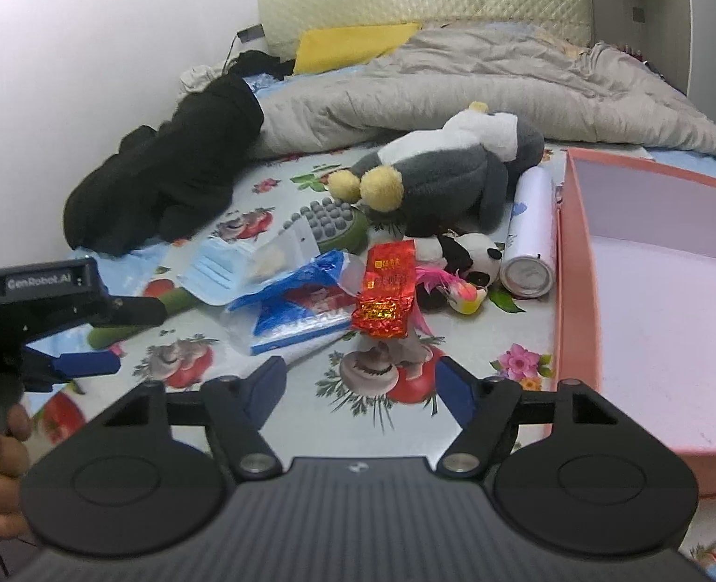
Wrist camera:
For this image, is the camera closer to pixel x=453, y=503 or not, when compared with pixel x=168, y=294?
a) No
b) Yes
b) Yes
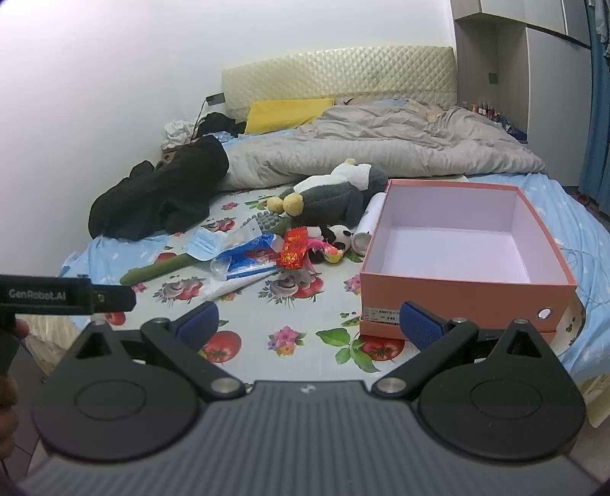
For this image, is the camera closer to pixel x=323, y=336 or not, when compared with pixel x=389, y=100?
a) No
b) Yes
b) Yes
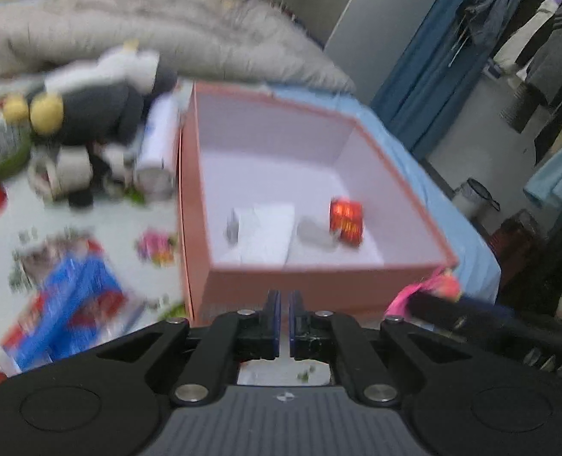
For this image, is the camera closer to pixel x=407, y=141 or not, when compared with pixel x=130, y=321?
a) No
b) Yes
a) No
